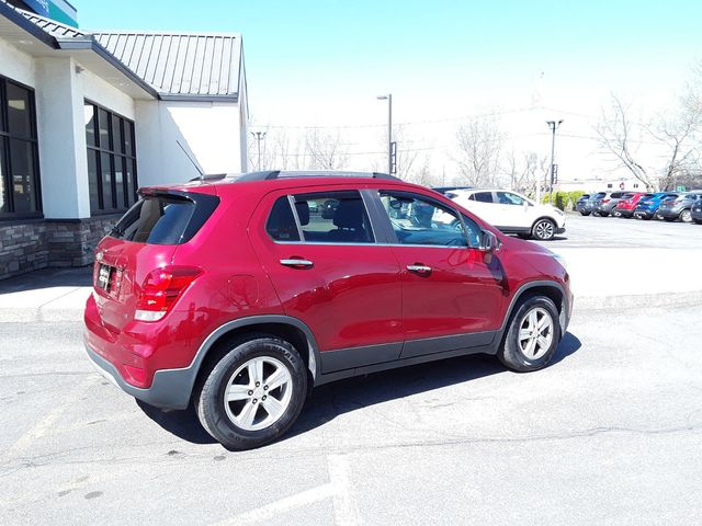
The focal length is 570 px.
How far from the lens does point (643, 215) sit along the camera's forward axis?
33750mm

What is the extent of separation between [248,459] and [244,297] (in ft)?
3.35

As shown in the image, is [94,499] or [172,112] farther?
[172,112]

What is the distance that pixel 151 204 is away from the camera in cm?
406

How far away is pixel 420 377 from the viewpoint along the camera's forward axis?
516 cm

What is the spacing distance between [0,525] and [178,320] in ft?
4.35

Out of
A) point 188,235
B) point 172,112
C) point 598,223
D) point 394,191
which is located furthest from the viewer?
point 598,223

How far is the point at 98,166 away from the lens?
12.4m

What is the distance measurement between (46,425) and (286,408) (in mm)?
1765

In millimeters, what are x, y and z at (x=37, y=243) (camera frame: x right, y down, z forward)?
(-5532, -339, 10133)

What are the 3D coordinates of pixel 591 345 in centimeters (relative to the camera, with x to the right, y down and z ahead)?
(263, 90, 626)

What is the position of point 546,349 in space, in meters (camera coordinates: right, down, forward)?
(1.84, 0.81, 5.38)

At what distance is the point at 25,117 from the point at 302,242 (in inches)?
336

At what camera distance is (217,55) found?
1739 centimetres

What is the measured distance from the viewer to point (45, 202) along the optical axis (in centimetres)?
1034

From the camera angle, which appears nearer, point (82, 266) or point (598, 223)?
point (82, 266)

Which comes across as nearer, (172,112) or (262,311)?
(262,311)

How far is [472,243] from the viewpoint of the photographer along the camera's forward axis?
15.6ft

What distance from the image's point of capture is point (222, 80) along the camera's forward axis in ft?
53.9

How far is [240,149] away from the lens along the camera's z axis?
16.5 metres

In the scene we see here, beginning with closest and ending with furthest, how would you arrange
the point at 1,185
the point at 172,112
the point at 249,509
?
the point at 249,509 → the point at 1,185 → the point at 172,112

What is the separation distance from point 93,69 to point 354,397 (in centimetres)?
982

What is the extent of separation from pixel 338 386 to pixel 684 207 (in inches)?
1223
